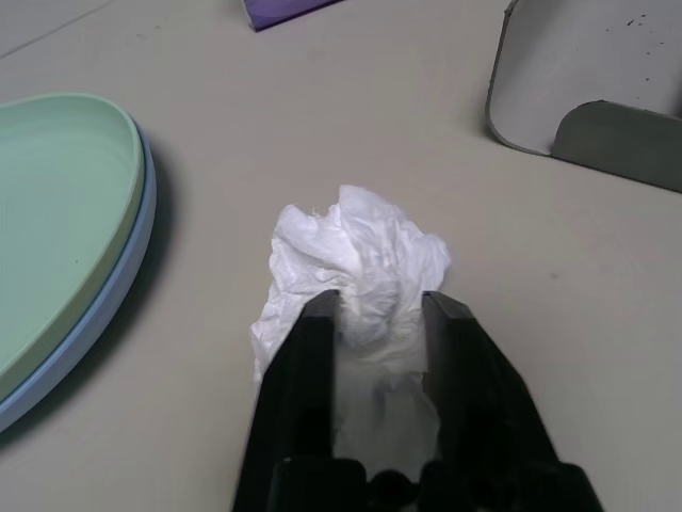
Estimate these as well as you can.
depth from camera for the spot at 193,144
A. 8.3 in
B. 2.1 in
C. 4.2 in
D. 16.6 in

A

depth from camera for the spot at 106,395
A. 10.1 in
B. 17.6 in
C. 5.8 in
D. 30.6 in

C

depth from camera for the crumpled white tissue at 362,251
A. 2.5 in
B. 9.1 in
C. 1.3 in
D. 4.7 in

D

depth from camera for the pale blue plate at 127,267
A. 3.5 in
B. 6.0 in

B

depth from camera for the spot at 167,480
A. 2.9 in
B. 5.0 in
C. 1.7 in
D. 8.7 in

B

